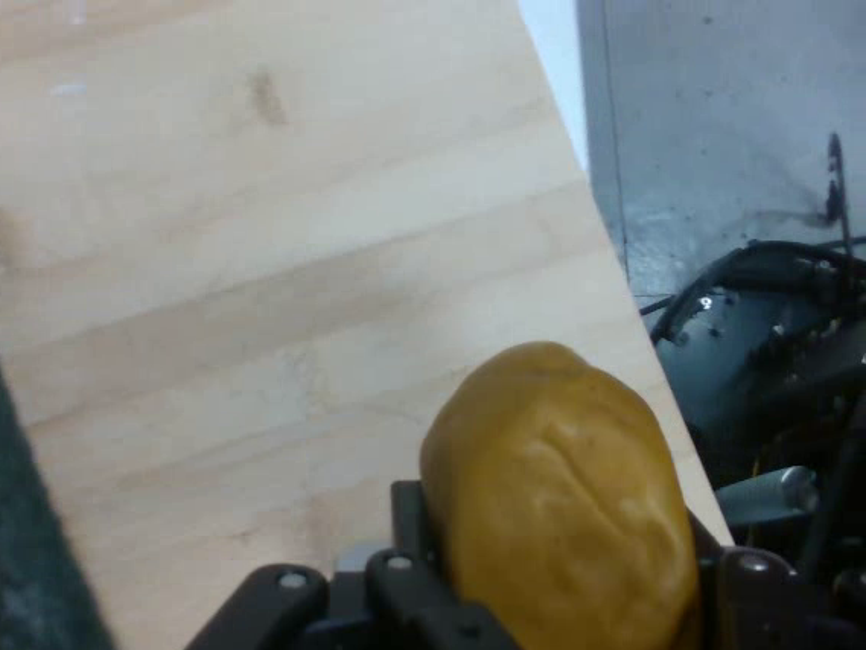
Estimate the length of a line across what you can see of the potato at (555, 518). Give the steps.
Real size ≈ 3.9 cm
Opposite edges: (442, 547), (680, 488)
Apparent size = √((680 − 442)² + (547 − 488)²) = 245 px
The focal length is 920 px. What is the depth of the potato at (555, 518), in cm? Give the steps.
Distance from the camera = focal length × real size / apparent size = 920 × 3.9 / 245 = 14.6 cm
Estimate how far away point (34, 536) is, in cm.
24.8
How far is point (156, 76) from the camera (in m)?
0.30
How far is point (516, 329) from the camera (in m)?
0.29
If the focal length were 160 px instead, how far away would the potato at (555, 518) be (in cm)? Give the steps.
Distance from the camera = focal length × real size / apparent size = 160 × 3.9 / 245 = 2.5 cm
